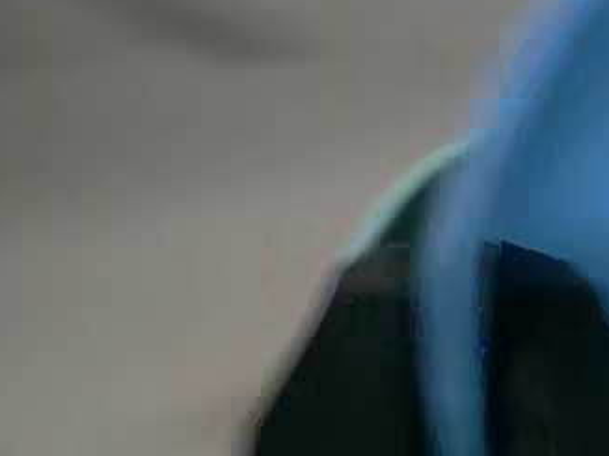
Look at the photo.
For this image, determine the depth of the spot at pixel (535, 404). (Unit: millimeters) 60
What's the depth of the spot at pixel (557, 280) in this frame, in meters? 0.069
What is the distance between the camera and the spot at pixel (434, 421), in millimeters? 61
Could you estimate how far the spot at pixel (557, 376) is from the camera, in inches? 2.4
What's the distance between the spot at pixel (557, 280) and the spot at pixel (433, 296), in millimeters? 12
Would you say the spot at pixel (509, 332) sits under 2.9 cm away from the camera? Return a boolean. False
